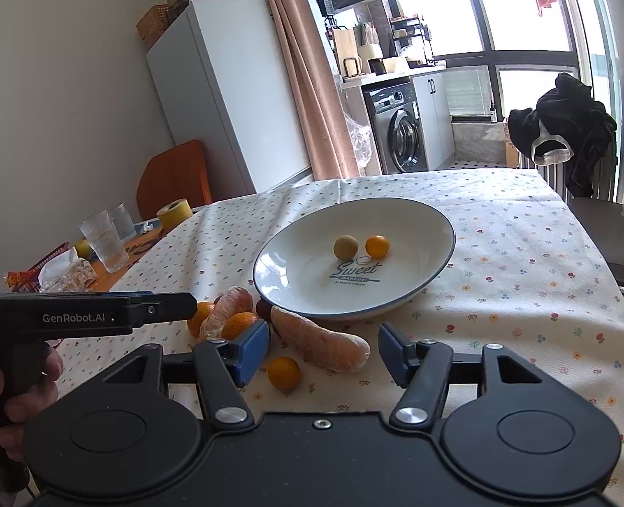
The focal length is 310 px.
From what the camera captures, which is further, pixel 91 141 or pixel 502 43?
pixel 502 43

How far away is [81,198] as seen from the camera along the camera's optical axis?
1.075 m

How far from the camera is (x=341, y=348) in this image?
0.195 metres

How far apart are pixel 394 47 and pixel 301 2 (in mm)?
1677

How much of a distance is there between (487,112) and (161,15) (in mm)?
2576

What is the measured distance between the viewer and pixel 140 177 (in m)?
1.285

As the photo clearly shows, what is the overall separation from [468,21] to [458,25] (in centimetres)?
11.0

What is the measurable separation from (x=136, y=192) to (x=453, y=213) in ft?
4.606

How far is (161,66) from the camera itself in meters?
1.086

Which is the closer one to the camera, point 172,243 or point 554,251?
point 554,251

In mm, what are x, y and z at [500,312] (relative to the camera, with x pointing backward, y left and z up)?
(-208, -150, -47)

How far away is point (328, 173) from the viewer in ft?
4.452

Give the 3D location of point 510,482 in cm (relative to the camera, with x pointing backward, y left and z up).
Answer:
(-3.1, -3.2, -3.8)

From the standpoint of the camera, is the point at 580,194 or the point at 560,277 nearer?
the point at 560,277

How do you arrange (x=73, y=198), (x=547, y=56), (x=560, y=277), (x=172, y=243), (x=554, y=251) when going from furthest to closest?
(x=547, y=56) → (x=73, y=198) → (x=172, y=243) → (x=554, y=251) → (x=560, y=277)

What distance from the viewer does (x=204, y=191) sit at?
1.128m

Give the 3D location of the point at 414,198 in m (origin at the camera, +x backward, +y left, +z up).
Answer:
(-0.435, -0.152, 0.081)

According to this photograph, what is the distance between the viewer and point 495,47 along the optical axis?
1764mm

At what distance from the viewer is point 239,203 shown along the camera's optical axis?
0.655 meters

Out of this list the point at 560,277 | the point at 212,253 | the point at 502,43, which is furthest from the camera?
the point at 502,43

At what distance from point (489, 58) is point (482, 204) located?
98.27 inches

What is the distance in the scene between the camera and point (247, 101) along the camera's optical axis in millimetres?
1049

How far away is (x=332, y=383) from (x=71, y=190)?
1408 mm
